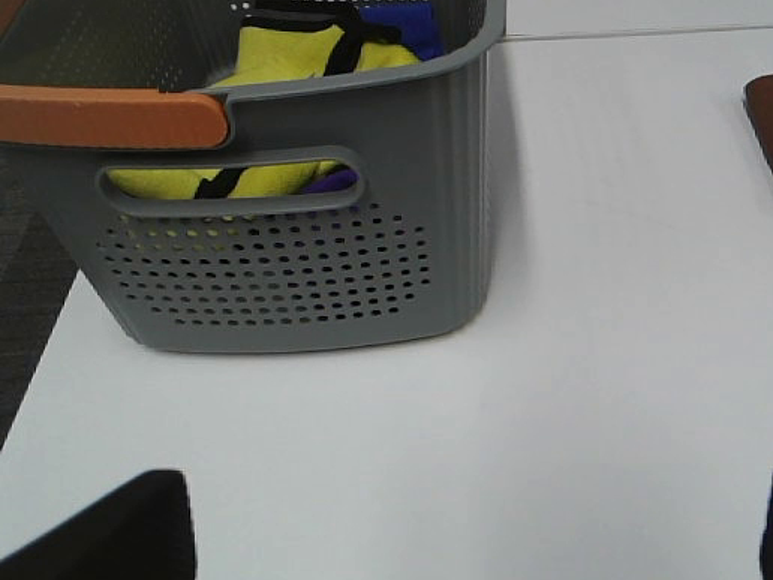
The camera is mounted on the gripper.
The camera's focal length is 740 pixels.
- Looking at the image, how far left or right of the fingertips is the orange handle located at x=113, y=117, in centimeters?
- 14 cm to the left
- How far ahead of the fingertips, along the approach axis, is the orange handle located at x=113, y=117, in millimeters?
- 204 mm
